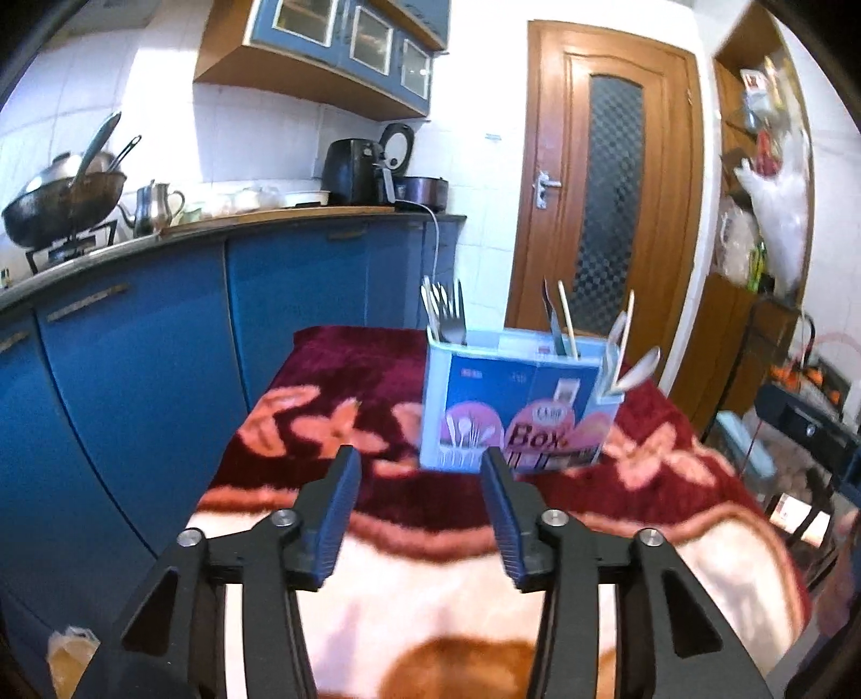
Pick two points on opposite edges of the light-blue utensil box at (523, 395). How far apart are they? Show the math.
Real span ≈ 13.2 cm
Edge pixels: (519, 471), (527, 331)
Apparent span = sqrt((527 - 519)^2 + (471 - 331)^2) = 140 px
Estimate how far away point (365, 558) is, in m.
0.202
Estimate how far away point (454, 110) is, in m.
1.274
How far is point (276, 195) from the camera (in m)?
0.888
